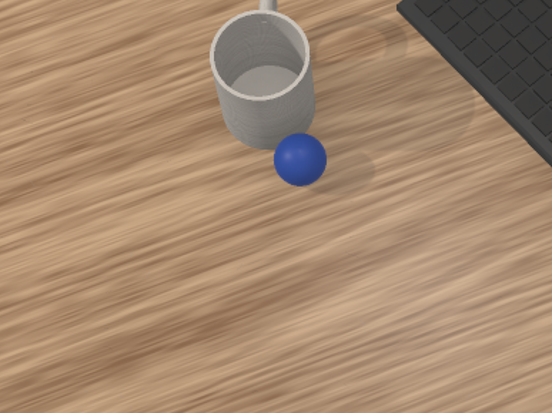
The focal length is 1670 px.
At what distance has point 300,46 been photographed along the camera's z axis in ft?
4.028

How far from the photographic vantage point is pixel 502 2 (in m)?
1.288

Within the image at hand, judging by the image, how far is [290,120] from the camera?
1.236 metres

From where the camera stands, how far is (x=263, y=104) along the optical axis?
1.196 metres

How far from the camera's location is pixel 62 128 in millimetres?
1294

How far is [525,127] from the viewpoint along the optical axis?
1.255 meters

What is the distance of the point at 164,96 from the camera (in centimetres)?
129.8

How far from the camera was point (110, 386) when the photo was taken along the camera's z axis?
4.010 feet
